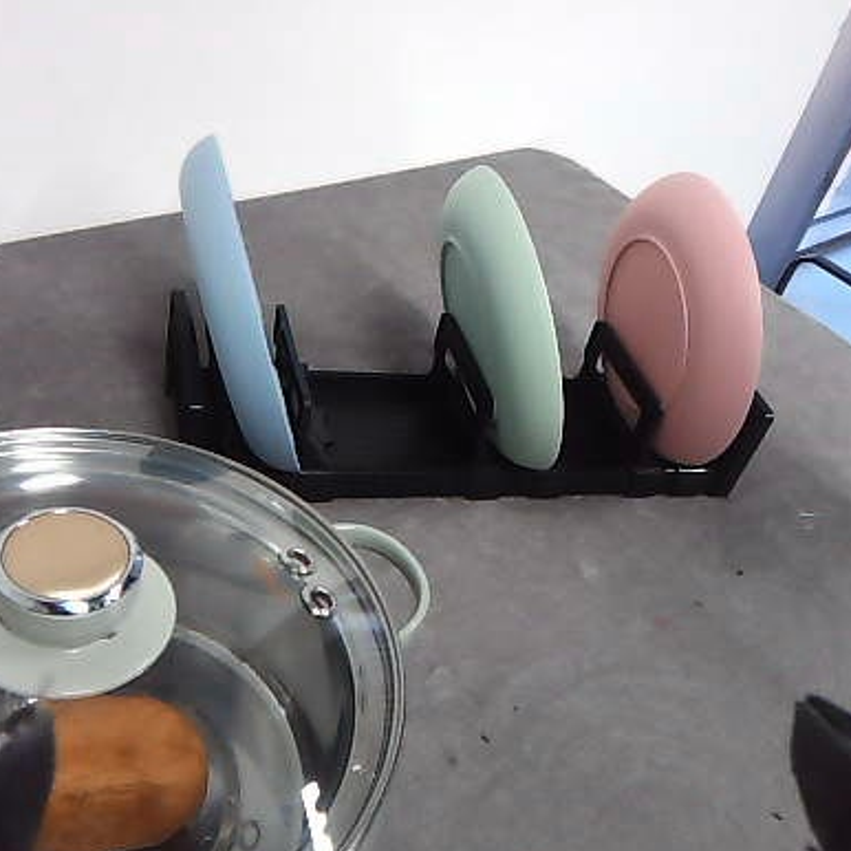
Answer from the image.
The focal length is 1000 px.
What would the pink plate @ [684, 316] measure tip to tip? Report lengths in cm.
18.7 cm
Depth estimate for the green plate @ [501, 342], please. Report lengths in cm.
59.8 cm
For the orange-brown potato @ [124, 774] and the pink plate @ [684, 316], which is farther from the camera?
the pink plate
